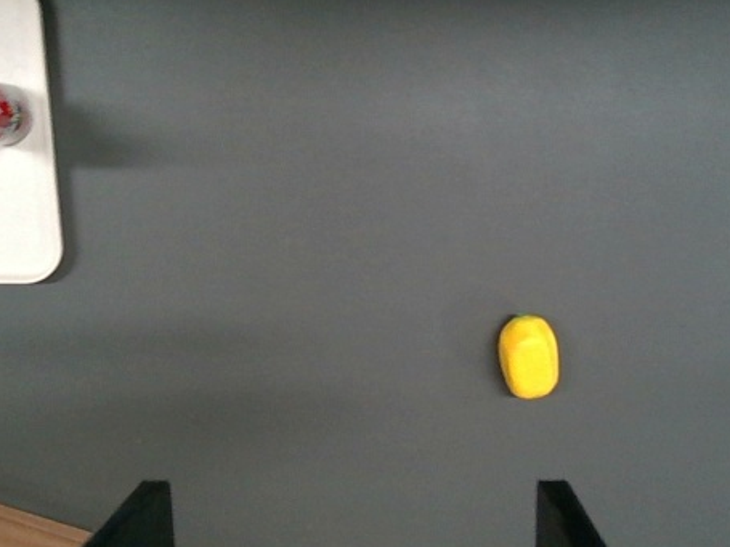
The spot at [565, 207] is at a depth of 22.3 inches.
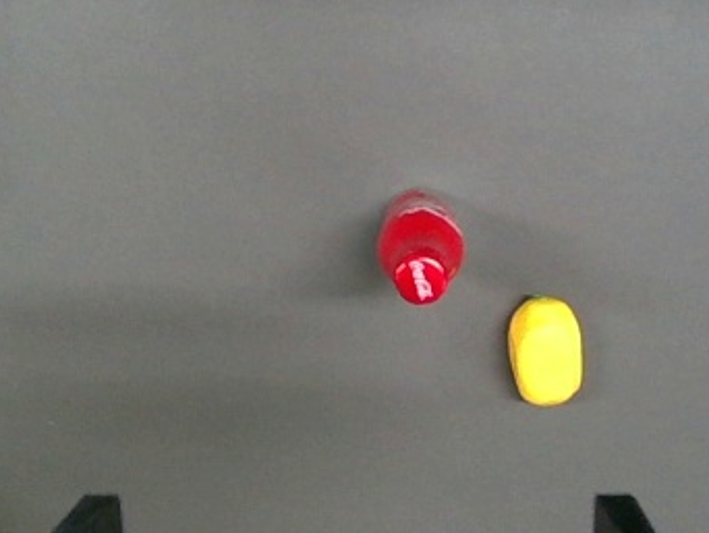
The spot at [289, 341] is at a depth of 24.0 inches.
